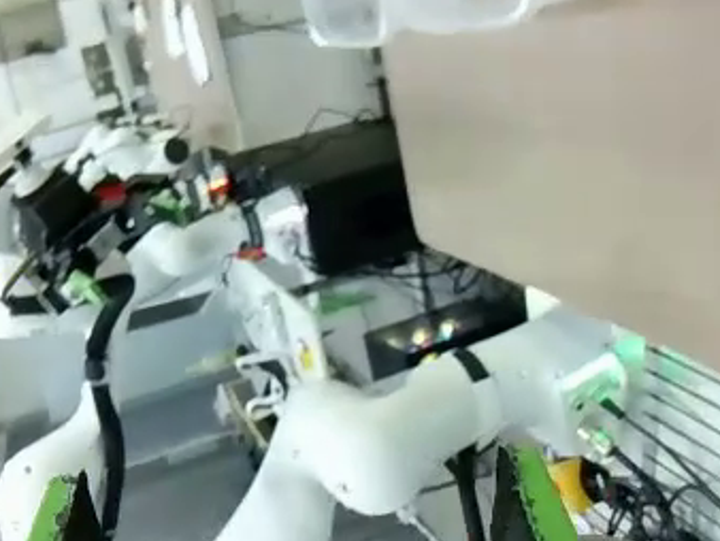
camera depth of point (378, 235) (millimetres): 2019
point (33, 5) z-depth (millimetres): 4410
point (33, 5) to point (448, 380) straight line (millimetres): 4519
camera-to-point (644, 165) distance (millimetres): 588
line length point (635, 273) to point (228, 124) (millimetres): 1523
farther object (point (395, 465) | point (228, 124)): point (228, 124)
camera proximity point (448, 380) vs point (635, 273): point (635, 273)
